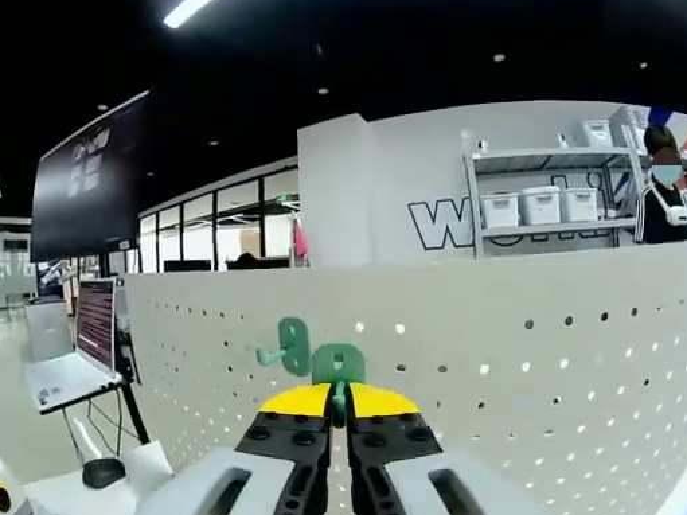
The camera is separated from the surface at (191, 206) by 431.1 cm.
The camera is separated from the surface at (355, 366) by 12.1 cm.
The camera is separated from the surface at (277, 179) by 371.1 cm.
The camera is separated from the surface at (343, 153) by 268.2 cm.
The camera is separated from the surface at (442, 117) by 241.2 cm.
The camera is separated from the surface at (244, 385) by 22.3 cm.
